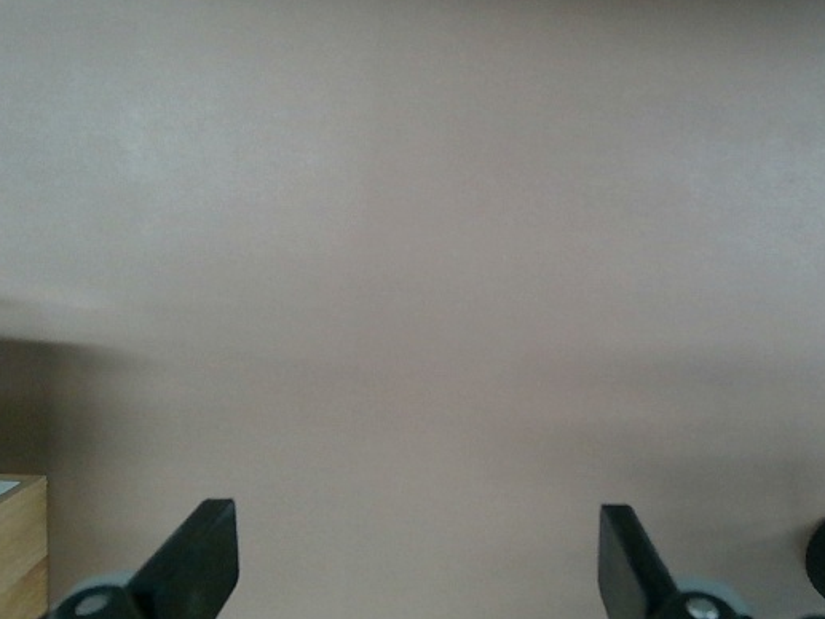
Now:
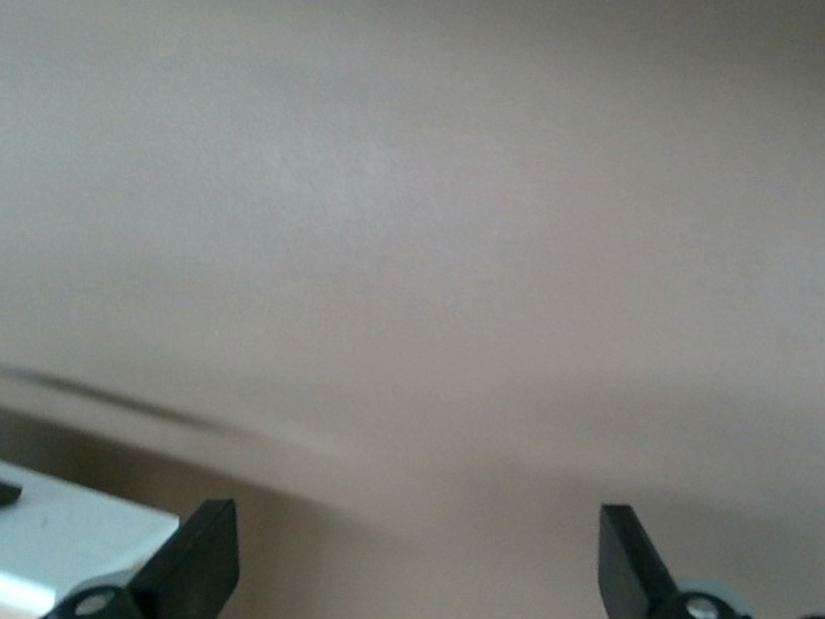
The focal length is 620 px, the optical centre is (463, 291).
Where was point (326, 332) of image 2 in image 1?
[61, 219]
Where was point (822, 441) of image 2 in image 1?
[421, 240]
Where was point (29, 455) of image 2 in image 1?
out of view
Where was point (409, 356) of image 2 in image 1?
[127, 227]
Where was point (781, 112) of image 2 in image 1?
[360, 17]
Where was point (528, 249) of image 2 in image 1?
[201, 136]
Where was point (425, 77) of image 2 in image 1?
[101, 15]
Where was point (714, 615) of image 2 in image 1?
on the gripper
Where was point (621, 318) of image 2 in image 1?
[274, 176]
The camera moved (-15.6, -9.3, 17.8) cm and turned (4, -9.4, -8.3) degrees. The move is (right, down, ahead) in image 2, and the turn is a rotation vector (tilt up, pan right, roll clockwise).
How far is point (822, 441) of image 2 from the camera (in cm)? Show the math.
In image 1: (421, 240)
Lens distortion: small
With the camera's turn undone = (421, 240) rotated by (-4, 9.4, 8.3) degrees = (527, 285)
Parallax in x = 527 - 822 = -295 px
Pixels from centre = 527 - 463 = 64 px
Depth = (focal length * move right - pixels from centre * move ahead) / parallax = (620 * (-15.6) - 64 * 17.8) / (-295) = (-9672 - 1139.2) / (-295) = -10811.2 / (-295) = 36.6 cm
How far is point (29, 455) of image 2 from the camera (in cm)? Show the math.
In image 1: out of view, so can't triangulate
Depth: about 43.2 cm
